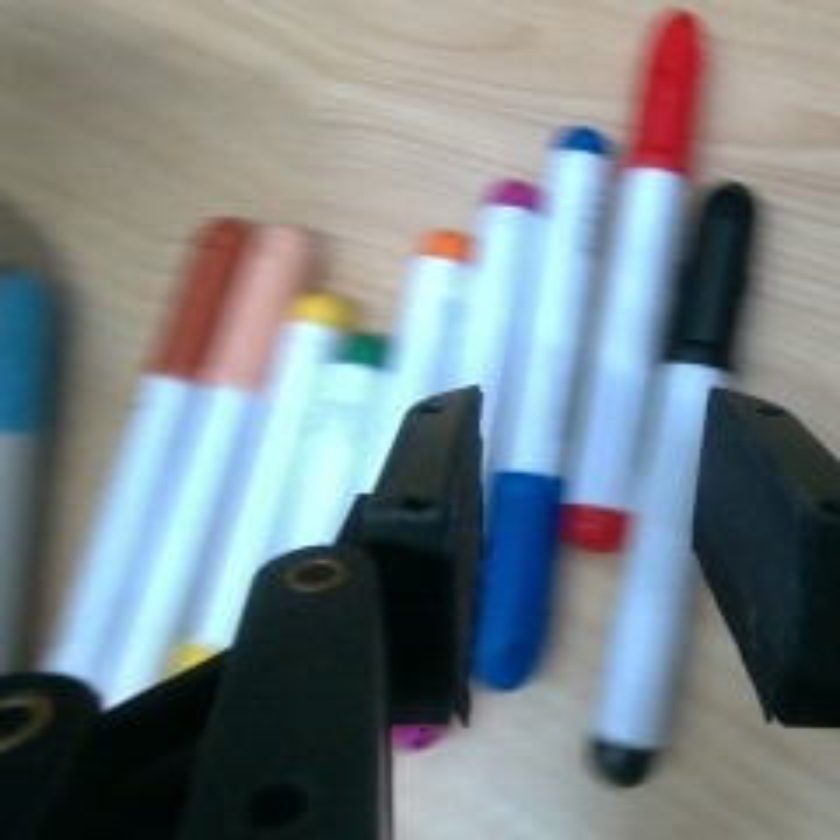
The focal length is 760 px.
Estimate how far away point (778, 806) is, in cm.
15.9
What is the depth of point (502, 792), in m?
0.17
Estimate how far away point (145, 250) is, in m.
0.23
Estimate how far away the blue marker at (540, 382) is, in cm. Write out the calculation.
Physical size ≈ 13.4 cm
Edges: (500, 688), (574, 129)
Apparent size = √((574 − 500)² + (688 − 129)²) = 564 px
Distance = focal length × physical size ÷ apparent size = 760 × 13.4 ÷ 564 = 18.1 cm
